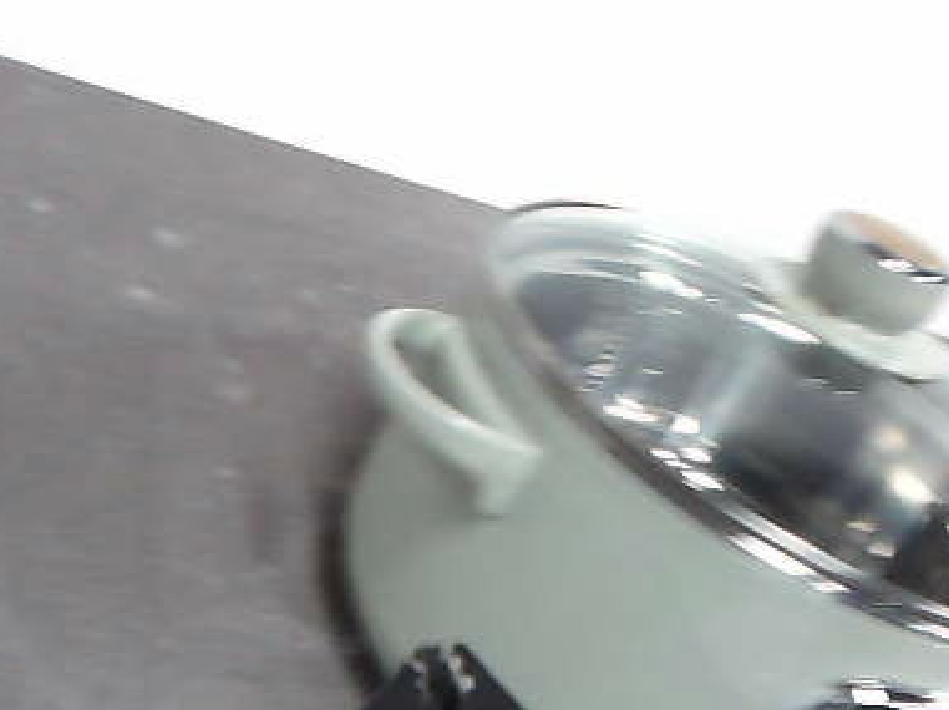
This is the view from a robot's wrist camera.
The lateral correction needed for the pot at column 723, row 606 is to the right.
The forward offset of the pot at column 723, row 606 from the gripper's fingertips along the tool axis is 14.2 centimeters.
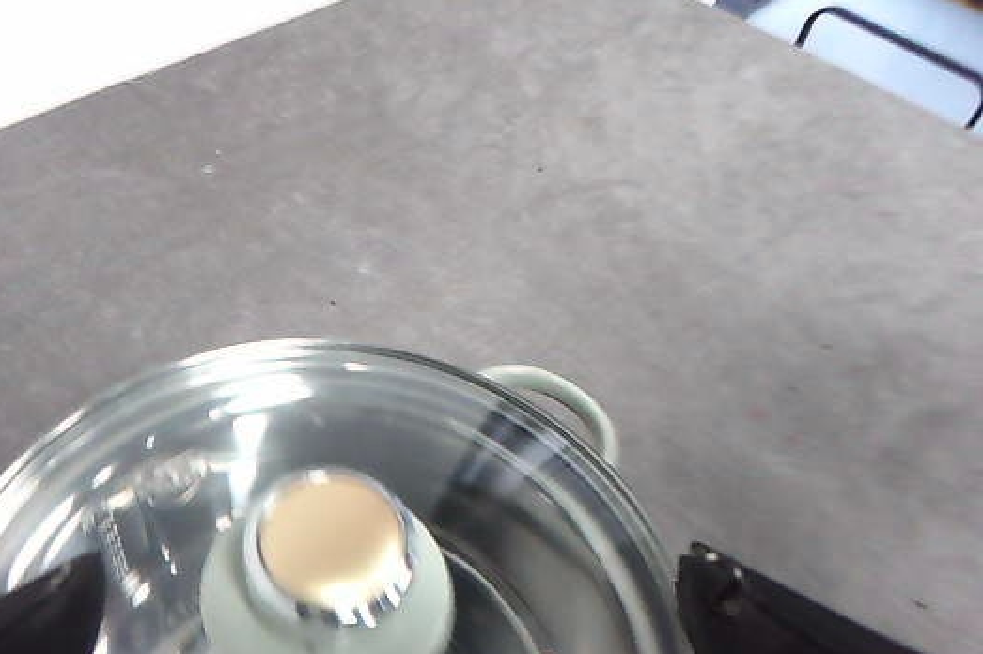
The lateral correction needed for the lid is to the right.
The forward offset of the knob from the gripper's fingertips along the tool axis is 7.6 centimeters.
